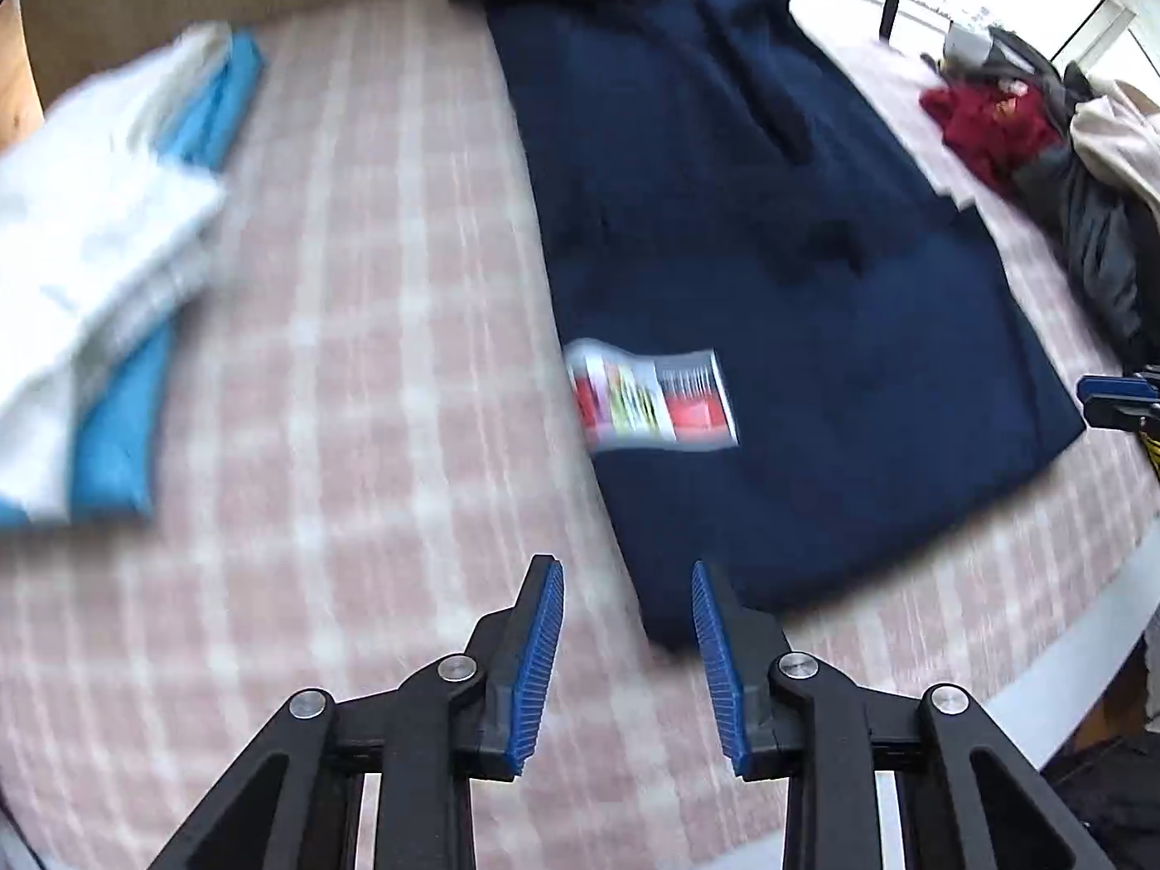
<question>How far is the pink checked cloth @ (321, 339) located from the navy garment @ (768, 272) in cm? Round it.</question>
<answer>Around 19 cm</answer>
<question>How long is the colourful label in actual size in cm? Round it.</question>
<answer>Around 6 cm</answer>
